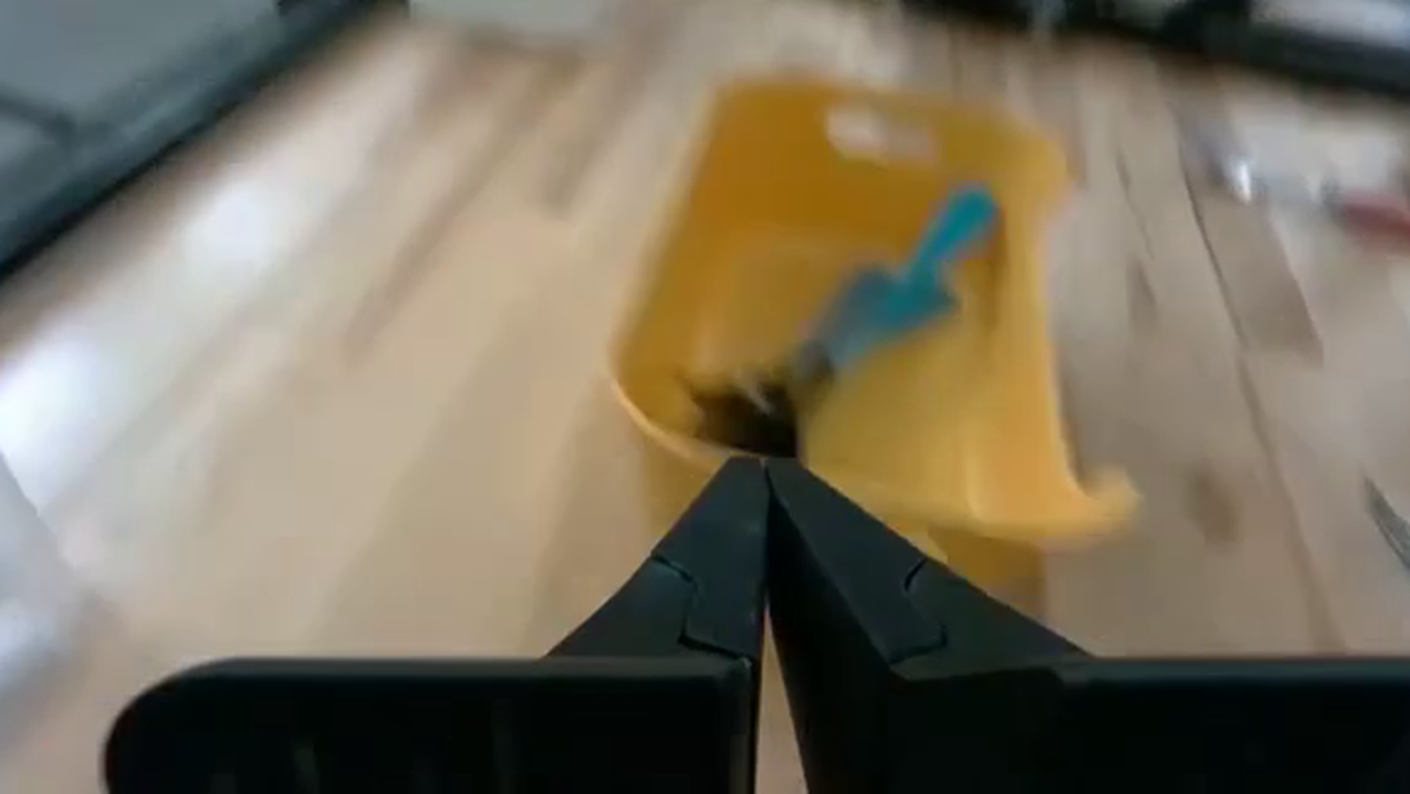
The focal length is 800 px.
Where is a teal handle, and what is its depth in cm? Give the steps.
Position in the image: (968, 216)
Edges: (903, 277), (991, 194)
Apparent size = sqrt((991 - 903)^2 + (277 - 194)^2) = 121 px
Actual size: about 5.1 cm
Distance from the camera = focal length * actual size / apparent size = 800 * 5.1 / 121 = 33.7 cm
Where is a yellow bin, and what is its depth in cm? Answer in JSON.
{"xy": [834, 162], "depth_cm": 35.1}
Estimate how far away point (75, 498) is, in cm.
25.8
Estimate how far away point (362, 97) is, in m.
0.44
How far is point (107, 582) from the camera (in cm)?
24.1
